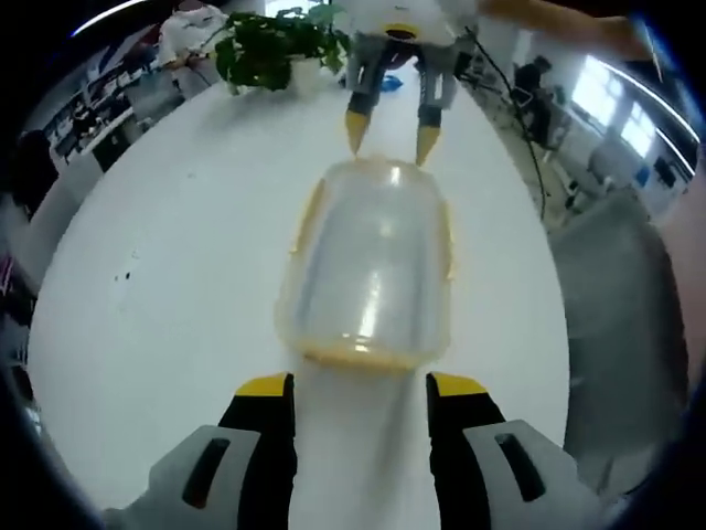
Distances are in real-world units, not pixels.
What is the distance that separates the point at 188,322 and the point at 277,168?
0.24 meters

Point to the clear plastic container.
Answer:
(370,265)

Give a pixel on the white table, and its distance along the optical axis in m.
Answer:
(166, 276), 0.212 m

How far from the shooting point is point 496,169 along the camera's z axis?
35.5 cm

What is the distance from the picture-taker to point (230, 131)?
392 mm

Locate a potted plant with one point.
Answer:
(270, 50)

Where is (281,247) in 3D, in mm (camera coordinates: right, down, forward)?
(-83, -18, 241)

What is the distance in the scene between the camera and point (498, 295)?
0.737 feet

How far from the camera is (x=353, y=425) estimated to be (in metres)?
0.16

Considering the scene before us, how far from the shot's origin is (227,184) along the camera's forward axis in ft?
0.97

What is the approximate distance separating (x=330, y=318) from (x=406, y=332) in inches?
2.73

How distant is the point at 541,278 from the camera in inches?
9.40

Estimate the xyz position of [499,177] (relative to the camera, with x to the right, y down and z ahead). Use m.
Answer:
(0.247, -0.156, 0.343)

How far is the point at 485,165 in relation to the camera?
35.9 centimetres

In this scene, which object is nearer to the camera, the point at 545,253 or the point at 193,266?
the point at 193,266

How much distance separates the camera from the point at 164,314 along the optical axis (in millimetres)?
189

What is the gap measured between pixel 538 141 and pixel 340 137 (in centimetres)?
313.1

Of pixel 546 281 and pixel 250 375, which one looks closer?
pixel 250 375

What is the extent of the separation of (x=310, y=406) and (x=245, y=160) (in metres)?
0.36

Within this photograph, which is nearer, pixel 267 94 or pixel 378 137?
pixel 378 137
